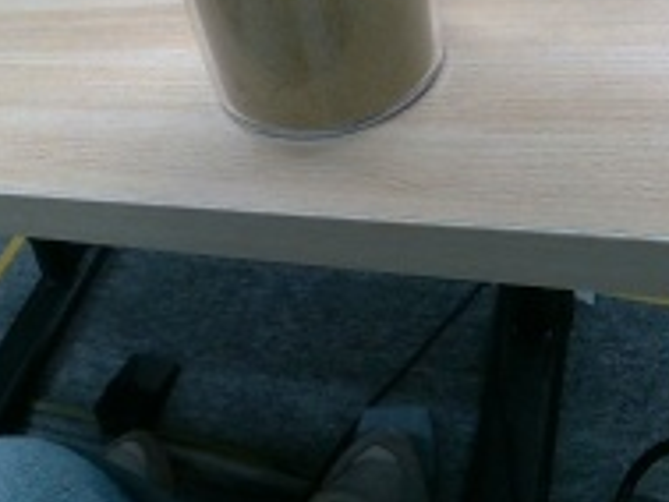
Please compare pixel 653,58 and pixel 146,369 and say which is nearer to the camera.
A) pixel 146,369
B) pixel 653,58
B
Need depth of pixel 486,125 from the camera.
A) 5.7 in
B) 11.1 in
A
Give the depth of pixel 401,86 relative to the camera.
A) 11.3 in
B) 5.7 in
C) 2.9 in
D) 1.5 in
B
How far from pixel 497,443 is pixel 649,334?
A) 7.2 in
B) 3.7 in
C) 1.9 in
A
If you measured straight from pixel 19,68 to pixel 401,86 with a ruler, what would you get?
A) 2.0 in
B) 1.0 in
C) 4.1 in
C
